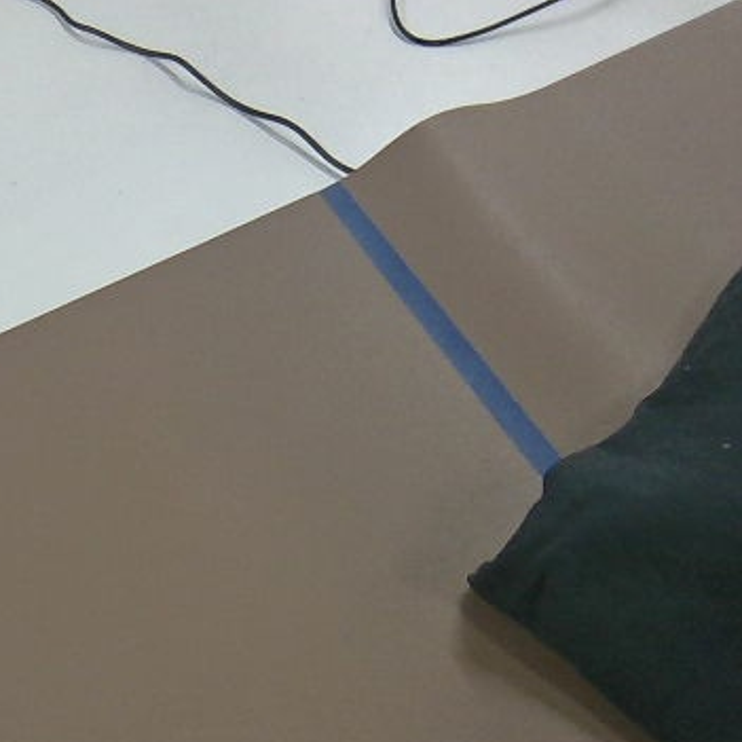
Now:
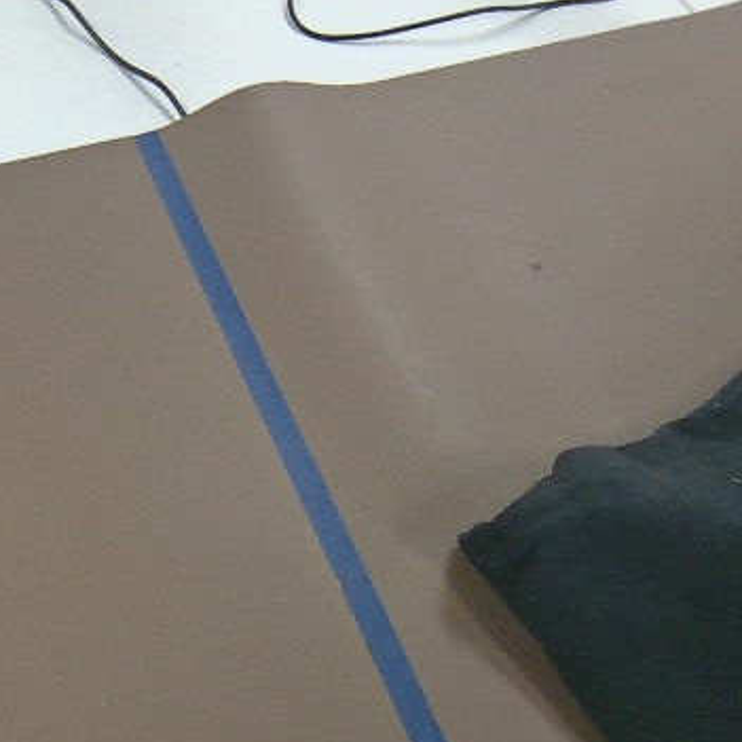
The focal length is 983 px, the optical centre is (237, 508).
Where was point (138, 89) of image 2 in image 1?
[269, 133]
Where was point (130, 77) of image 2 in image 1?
[258, 123]
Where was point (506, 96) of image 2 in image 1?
[683, 78]
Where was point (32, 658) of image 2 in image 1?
[367, 739]
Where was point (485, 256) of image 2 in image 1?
[708, 250]
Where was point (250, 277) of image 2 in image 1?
[476, 316]
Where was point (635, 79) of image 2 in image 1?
out of view
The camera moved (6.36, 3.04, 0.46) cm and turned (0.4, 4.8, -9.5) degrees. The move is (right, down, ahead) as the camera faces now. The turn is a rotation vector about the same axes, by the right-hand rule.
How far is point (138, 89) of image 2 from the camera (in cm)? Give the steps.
Same point in image 1: (269, 133)
Lens distortion: small
Without the rotation = (269, 133) rotated by (-0.4, -4.8, 9.5) degrees = (248, 145)
Shift in x = 248 − 138 = 110 px
Pixels from centre = 248 − 237 = 11 px
Depth = (focal length × move right − pixels from centre × move ahead) ÷ shift = (983 × 6.36 − 11 × 0.46) ÷ 110 = (6251.88 − 5.06) ÷ 110 = 6246.82 ÷ 110 = 56.8 cm
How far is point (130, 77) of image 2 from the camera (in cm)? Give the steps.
Same point in image 1: (258, 123)
Lens distortion: small
Without the rotation = (258, 123) rotated by (-0.4, -4.8, 9.5) degrees = (239, 133)
Shift in x = 239 − 130 = 109 px
Pixels from centre = 239 − 237 = 2 px
Depth = (focal length × move right − pixels from centre × move ahead) ÷ shift = (983 × 6.36 − 2 × 0.46) ÷ 109 = (6251.88 − 0.92) ÷ 109 = 6250.96 ÷ 109 = 57.3 cm
